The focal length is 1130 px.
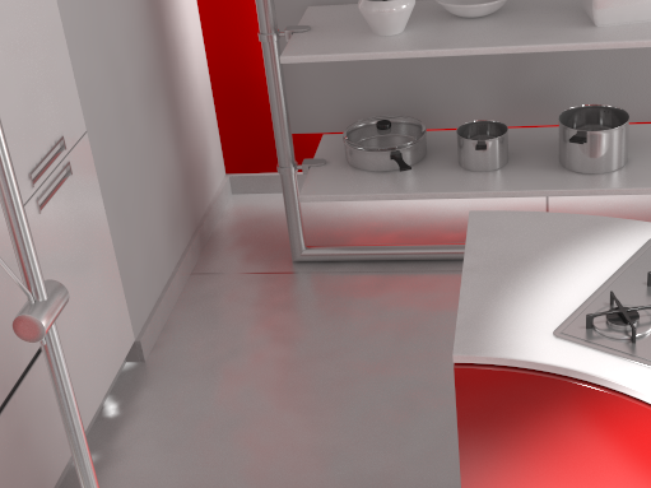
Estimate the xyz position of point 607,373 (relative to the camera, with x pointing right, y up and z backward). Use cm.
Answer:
(52, -24, -209)

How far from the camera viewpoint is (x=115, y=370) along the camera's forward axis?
144 inches

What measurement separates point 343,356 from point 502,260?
1.38 metres

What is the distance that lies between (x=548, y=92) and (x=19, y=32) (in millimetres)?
2029

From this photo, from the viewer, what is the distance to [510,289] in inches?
93.8

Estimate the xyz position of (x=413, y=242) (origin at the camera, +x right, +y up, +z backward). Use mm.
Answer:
(345, 5, -4428)

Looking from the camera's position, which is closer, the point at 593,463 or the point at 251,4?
the point at 593,463

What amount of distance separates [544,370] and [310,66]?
2.42 meters

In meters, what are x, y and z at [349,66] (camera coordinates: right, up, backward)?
(0.09, 0.67, -4.31)

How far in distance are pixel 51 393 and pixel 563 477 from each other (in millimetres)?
1572

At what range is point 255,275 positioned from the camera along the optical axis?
433 centimetres

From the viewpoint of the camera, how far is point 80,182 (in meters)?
3.43

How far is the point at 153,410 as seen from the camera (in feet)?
11.9

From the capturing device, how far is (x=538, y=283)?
2.39 meters

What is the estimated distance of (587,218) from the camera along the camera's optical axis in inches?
103

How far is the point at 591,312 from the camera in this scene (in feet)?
7.42

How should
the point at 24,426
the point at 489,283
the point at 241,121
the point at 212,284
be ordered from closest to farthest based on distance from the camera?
the point at 489,283
the point at 24,426
the point at 212,284
the point at 241,121

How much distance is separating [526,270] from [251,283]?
1.98m

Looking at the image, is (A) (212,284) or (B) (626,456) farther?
(A) (212,284)

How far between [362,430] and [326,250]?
106cm

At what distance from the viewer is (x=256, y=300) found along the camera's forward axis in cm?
418

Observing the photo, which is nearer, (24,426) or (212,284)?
(24,426)

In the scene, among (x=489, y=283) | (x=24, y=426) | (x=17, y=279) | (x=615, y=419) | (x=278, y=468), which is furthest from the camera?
(x=278, y=468)
